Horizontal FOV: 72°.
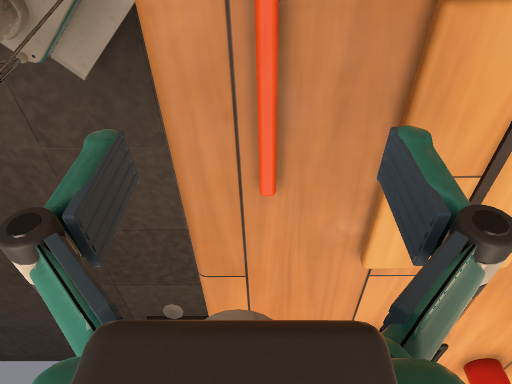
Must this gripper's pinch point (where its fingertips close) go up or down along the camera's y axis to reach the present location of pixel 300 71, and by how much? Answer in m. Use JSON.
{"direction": "up", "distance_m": 0.055}

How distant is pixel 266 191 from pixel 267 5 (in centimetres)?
12.3

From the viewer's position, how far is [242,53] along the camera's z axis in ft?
0.647

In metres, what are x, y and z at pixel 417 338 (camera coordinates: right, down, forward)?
(0.035, 0.031, 0.075)

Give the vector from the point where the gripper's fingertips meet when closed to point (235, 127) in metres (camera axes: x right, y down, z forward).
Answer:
(-0.014, -0.028, 0.095)

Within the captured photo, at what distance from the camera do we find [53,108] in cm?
126.7

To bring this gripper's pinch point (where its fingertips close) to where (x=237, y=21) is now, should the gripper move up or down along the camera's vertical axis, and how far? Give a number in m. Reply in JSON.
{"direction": "up", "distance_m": 0.076}

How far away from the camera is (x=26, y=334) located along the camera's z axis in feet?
8.240

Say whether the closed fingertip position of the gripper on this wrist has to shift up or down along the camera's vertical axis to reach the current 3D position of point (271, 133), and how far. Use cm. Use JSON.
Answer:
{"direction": "up", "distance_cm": 2.2}

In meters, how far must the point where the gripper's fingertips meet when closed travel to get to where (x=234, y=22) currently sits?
0.091

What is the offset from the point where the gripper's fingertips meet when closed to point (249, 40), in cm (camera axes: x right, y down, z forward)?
(-0.4, -6.8, 5.7)

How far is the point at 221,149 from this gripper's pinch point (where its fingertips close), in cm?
11.1

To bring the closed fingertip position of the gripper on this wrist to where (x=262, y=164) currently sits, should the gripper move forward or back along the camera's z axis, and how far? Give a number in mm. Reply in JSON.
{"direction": "forward", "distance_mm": 101}

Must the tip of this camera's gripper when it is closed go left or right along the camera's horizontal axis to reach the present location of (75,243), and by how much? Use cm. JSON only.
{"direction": "left", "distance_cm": 5.7}

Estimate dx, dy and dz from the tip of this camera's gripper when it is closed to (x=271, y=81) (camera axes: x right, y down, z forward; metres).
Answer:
(0.008, -0.047, 0.060)

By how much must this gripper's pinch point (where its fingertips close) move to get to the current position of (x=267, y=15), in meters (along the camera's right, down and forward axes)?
(0.005, -0.072, 0.037)

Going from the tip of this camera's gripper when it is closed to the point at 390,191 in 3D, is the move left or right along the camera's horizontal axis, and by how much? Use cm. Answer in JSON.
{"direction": "right", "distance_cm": 4.9}

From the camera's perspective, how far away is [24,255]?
0.297 feet
